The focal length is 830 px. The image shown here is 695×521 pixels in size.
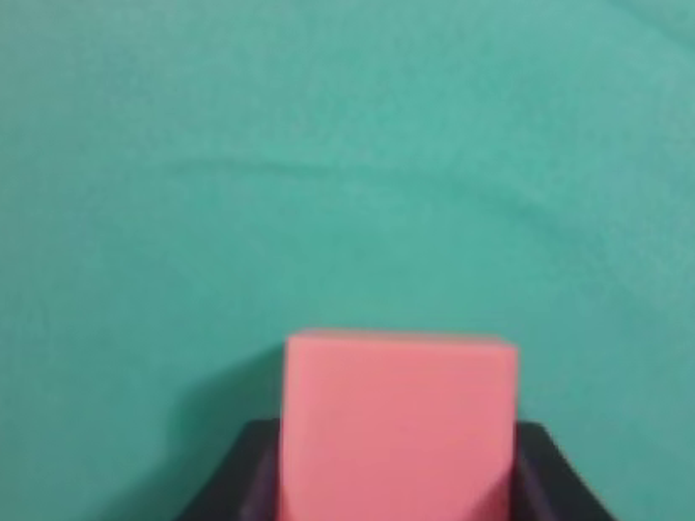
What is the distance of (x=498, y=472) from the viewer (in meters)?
0.10

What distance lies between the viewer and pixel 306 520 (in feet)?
0.33

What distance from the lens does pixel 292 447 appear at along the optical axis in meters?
0.10

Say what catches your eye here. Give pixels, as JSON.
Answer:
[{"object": "cube block", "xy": [393, 459]}]

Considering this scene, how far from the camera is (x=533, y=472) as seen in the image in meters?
0.10

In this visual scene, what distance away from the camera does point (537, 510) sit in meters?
0.09
